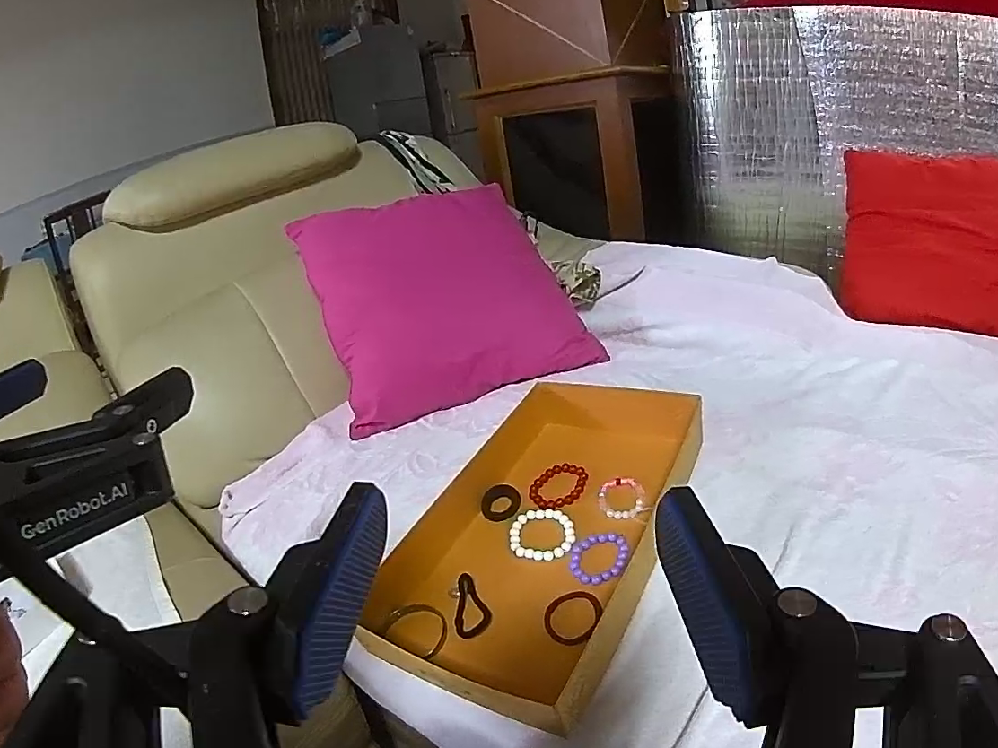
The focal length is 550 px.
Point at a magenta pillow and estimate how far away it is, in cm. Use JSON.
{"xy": [436, 300], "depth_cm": 77.2}
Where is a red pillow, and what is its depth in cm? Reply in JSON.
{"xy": [933, 246], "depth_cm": 81.1}
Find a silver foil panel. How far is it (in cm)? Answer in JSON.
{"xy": [911, 93], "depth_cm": 82.6}
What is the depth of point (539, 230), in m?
1.19
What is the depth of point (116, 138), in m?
2.98
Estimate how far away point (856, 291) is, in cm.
89.2
